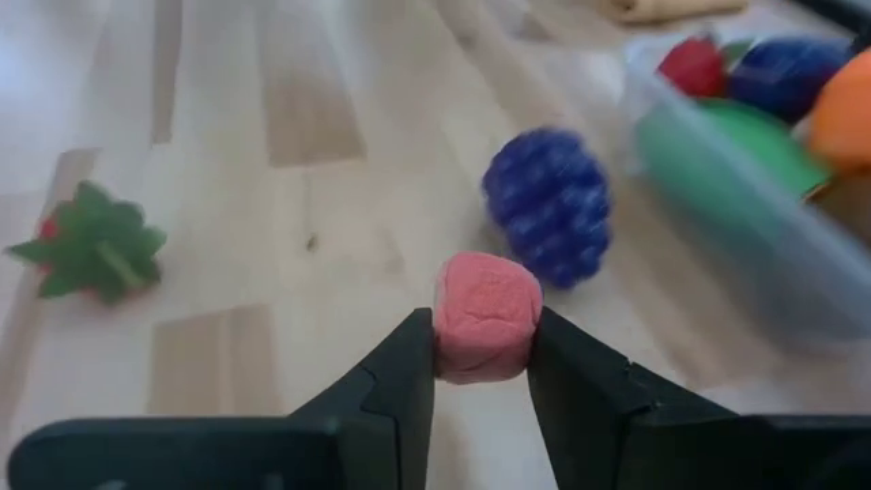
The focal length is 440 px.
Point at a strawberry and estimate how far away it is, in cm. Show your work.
Location: (694, 63)
Opposite edges: (676, 46), (723, 93)
Apparent span = √((723 − 676)² + (93 − 46)²) = 66 px
Actual span ≈ 3.3 cm
Distance from the camera = focal length × actual span ÷ apparent span = 440 × 3.3 ÷ 66 = 22.0 cm
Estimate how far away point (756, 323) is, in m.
0.18
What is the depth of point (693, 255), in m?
0.20
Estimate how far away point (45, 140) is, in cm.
20.1
